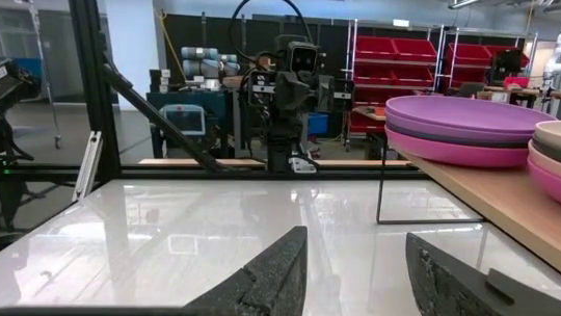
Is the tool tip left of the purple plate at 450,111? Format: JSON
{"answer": true}
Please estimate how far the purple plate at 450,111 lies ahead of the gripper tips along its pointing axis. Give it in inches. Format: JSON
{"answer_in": 14.0}
